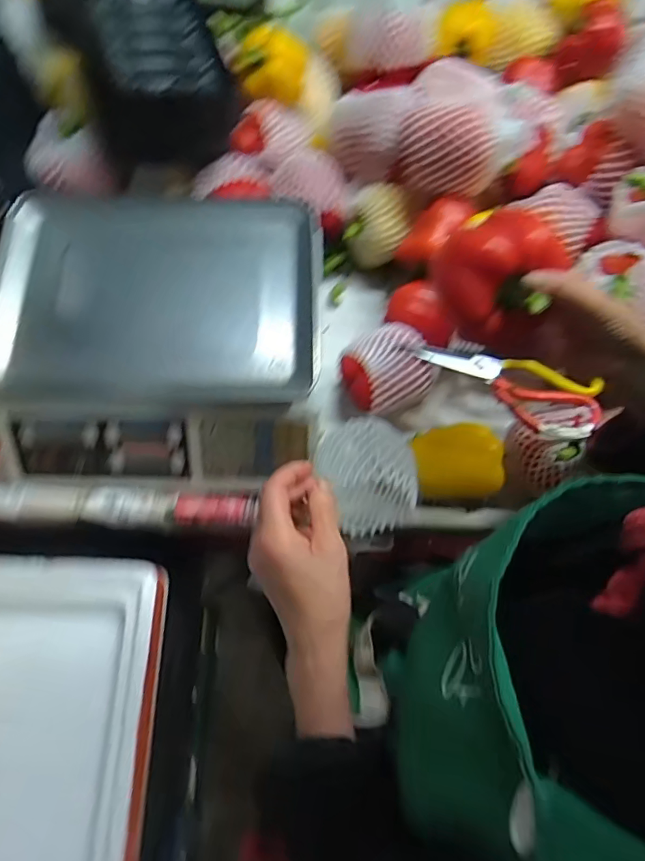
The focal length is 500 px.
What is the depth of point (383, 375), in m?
0.54
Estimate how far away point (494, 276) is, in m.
0.35
